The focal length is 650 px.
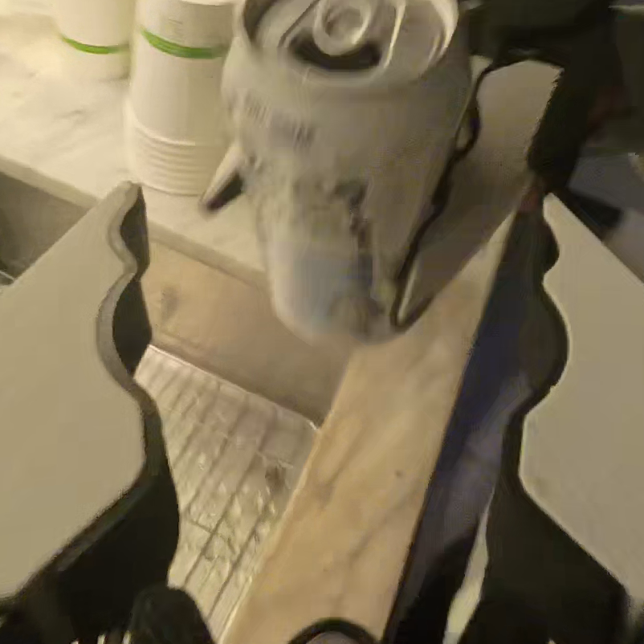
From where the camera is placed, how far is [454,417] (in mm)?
484

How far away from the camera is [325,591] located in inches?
14.19

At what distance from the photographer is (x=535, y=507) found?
7.1cm

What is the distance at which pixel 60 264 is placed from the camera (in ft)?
0.35

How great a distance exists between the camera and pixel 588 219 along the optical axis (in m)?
2.06

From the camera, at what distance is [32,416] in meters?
0.08
